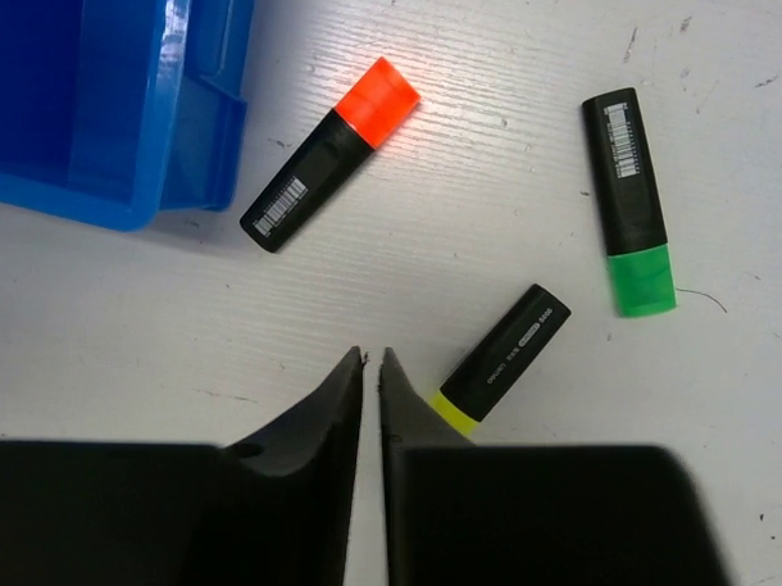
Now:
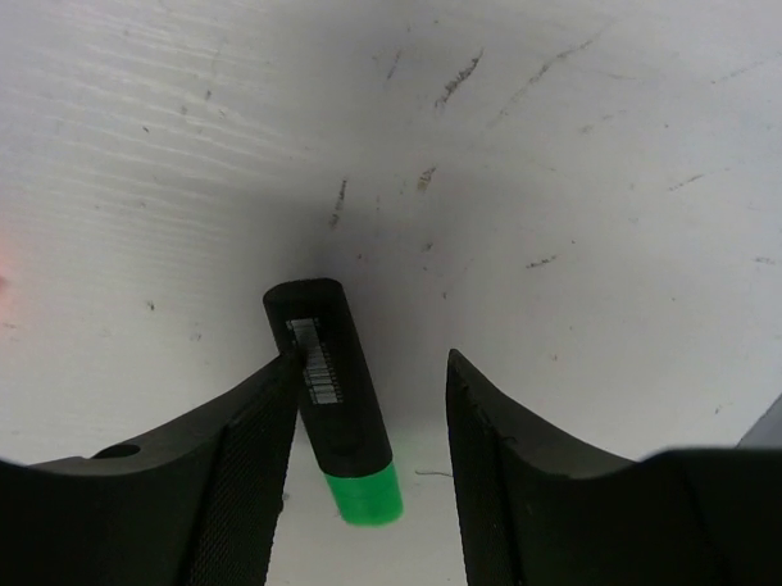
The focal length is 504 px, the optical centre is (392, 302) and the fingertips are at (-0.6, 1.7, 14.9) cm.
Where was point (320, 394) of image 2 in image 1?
[624, 168]
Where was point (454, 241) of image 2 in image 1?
[704, 68]
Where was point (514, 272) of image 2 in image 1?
[746, 91]
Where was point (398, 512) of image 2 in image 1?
[669, 302]
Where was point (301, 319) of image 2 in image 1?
[614, 105]
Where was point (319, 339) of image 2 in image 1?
[626, 119]
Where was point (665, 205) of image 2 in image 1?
out of view
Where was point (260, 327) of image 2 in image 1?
[572, 137]
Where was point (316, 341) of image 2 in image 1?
[623, 121]
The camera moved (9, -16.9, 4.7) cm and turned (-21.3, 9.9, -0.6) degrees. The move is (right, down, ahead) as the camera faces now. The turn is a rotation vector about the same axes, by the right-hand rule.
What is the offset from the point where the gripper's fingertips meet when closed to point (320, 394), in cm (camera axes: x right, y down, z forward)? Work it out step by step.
Same point in image 1: (624, 168)
Lens distortion: small
Without the rotation = (624, 168) rotated by (21.3, -9.9, 0.6) degrees = (559, -45)
Disparity in y = -45 - 394 = -439 px
Pixels from centre = -45 - 302 = -347 px
Depth = (focal length × move down - pixels from centre × move ahead) / disparity = (504 × (-16.9) - (-347) × 4.7) / (-439) = (-8517.6 - (-1630.9)) / (-439) = -6886.7 / (-439) = 15.7 cm
Right of the camera = (x - centre x) × depth / focal length = (320 - 392) × 15.7 / 504 = -2.2 cm
Down from the camera = (y - centre y) × depth / focal length = (394 - 302) × 15.7 / 504 = 2.9 cm
From the fingertips = (right, down, depth) - fingertips = (-2.2, 2.9, 15.7) - (-0.6, 1.7, 14.9) = (-1.6, 1.2, 0.8) cm
Between the fingers? maybe
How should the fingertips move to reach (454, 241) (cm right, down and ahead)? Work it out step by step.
Same point in image 1: (704, 68)
Lens distortion: small
Without the rotation = (704, 68) rotated by (21.3, -9.9, 0.6) degrees = (665, -174)
Disparity in y = -174 - 241 = -415 px
Pixels from centre = -174 - 302 = -476 px
Depth = (focal length × move down - pixels from centre × move ahead) / disparity = (504 × (-16.9) - (-476) × 4.7) / (-415) = (-8517.6 - (-2237.2)) / (-415) = -6280.4 / (-415) = 15.1 cm
Right of the camera = (x - centre x) × depth / focal length = (454 - 392) × 15.1 / 504 = 1.9 cm
Down from the camera = (y - centre y) × depth / focal length = (241 - 302) × 15.1 / 504 = -1.8 cm
From the fingertips = (right, down, depth) - fingertips = (1.9, -1.8, 15.1) - (-0.6, 1.7, 14.9) = (2.5, -3.5, 0.2) cm
Between the fingers? no
